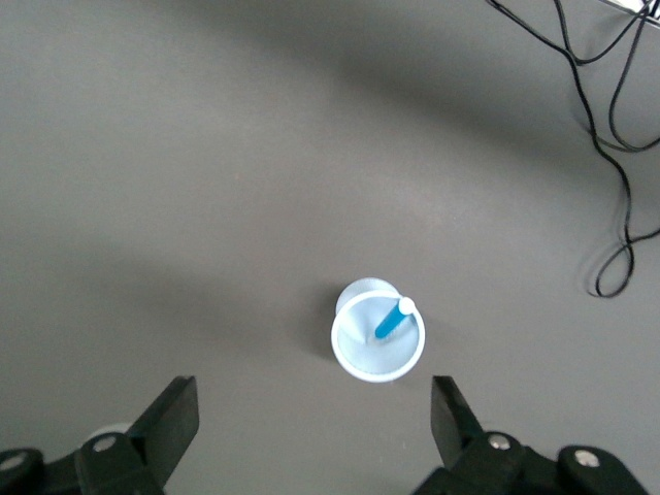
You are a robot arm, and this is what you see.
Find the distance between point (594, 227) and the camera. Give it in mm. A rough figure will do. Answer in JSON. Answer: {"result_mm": 473}
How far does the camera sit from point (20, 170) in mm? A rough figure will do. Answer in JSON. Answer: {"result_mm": 459}
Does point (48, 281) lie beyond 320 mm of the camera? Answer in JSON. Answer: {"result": true}
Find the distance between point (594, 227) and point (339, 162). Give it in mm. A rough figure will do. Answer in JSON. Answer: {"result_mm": 314}
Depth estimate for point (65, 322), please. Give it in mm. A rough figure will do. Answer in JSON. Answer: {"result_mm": 476}
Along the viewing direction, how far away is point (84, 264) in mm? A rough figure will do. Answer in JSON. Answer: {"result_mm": 470}
